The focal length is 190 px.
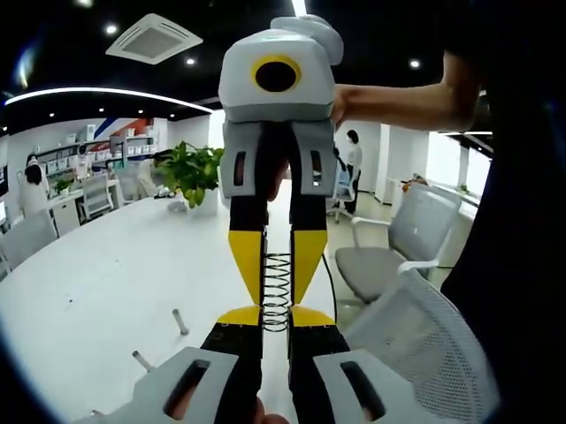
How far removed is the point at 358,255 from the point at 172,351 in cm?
107.2

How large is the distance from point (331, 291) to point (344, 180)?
294.1 cm

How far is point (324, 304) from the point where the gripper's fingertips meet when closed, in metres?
0.27

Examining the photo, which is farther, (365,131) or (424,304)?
(365,131)

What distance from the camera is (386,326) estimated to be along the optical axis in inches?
7.83

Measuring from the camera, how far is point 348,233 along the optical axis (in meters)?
2.70

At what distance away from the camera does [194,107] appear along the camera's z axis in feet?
16.44

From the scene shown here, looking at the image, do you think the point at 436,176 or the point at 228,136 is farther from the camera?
the point at 436,176

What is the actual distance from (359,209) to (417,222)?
3.04 metres

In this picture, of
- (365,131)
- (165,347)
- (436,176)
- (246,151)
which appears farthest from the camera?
(365,131)

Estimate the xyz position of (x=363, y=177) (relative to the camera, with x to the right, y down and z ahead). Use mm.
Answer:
(2592, -1318, 5128)

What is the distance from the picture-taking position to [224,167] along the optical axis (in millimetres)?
119

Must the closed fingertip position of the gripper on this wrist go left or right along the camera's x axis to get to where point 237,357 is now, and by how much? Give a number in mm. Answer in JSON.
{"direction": "left", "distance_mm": 18}

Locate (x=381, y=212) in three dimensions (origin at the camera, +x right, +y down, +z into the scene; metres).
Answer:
(2.290, -0.181, 3.690)

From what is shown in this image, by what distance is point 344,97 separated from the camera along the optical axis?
0.582ft

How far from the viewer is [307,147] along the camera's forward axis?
12.2 cm

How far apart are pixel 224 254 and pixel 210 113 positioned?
6.82m

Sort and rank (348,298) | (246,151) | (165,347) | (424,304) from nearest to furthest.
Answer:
(246,151) → (424,304) → (165,347) → (348,298)

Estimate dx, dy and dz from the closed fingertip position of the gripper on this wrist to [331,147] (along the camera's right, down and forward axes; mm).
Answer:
(34, -110, 6)

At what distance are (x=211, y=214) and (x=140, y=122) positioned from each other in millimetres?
6475

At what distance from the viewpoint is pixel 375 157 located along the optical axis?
4843 millimetres

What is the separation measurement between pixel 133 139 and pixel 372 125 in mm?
7438

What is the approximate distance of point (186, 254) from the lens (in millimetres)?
495

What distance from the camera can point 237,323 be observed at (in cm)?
7.9

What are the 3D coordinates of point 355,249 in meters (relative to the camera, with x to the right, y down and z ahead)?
(0.494, 0.186, 1.120)

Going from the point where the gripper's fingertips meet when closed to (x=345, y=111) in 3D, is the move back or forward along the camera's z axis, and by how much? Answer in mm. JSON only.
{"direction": "forward", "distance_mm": 70}

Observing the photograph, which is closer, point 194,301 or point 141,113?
point 194,301
